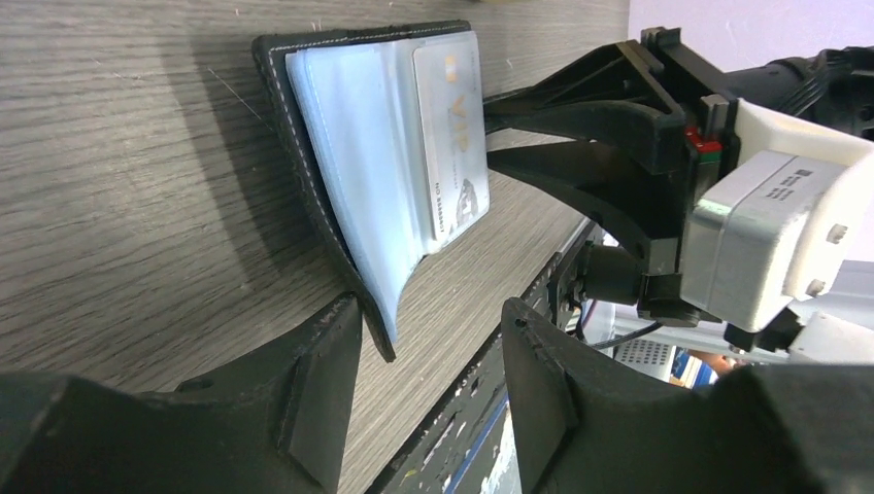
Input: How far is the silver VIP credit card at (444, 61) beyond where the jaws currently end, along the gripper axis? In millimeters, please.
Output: approximately 104 millimeters
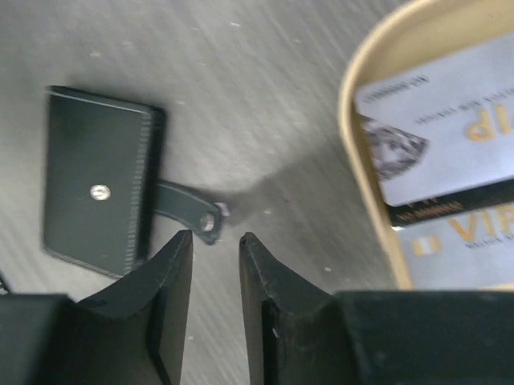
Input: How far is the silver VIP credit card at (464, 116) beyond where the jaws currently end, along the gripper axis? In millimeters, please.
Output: approximately 32 millimeters
